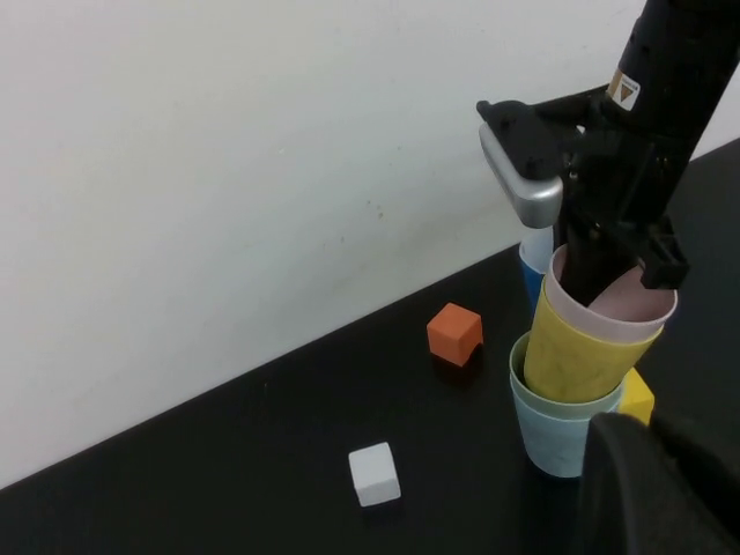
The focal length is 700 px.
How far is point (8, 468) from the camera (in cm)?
62.8
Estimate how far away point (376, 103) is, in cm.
60.9
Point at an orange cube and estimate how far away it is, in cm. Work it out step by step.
Position in the image: (454, 333)
Edge pixels: (442, 360), (467, 309)
Size in pixels = √((467 - 442)² + (360 - 309)²) = 57 px
True size ≈ 5.4 cm
Depth = focal length × true size / size in pixels = 700 × 5.4 / 57 = 66.3 cm
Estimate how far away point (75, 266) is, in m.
0.56
